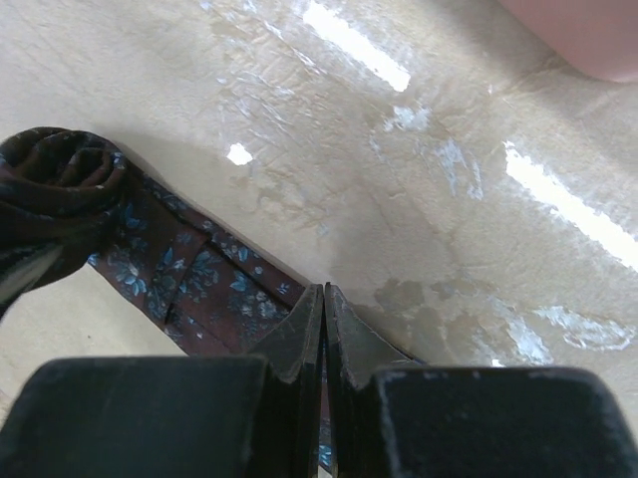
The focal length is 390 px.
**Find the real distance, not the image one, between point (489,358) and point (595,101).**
~0.100 metres.

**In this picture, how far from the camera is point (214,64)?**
~0.165 metres.

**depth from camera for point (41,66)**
~0.193 metres.

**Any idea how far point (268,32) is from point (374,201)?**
~0.080 metres.

